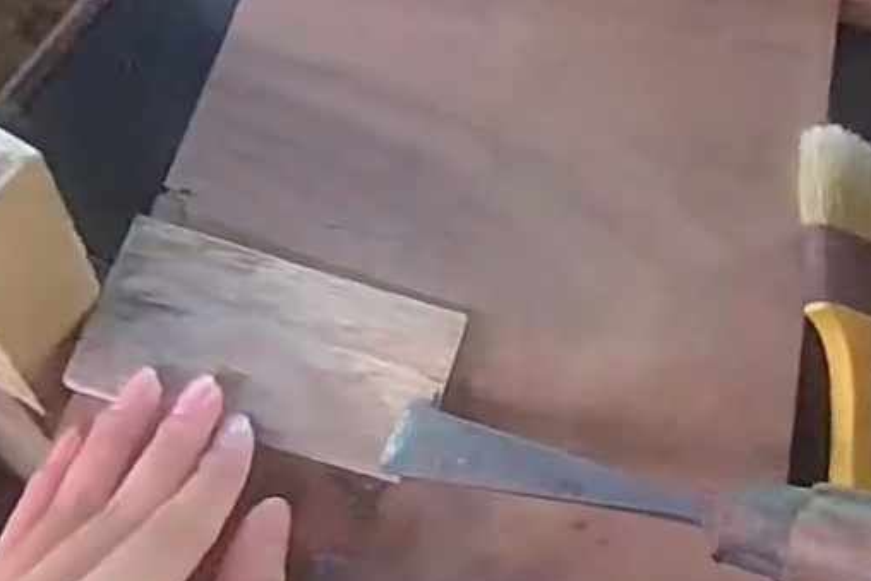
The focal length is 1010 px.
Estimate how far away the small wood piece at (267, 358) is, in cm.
32.3
